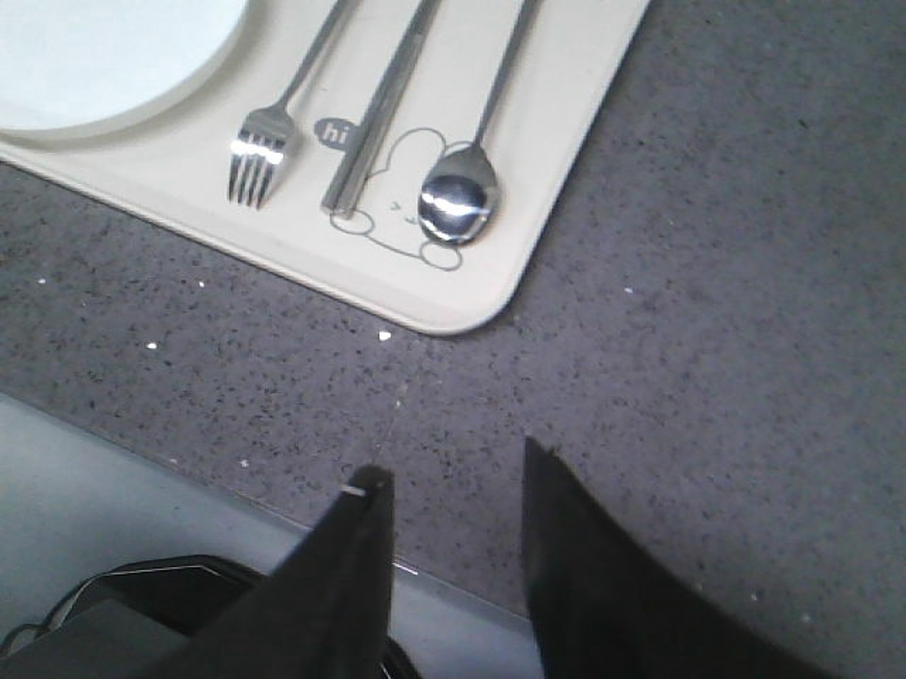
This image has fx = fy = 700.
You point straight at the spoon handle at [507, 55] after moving 26 mm to the right and 73 mm up.
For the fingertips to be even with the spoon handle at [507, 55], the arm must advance 299 mm.
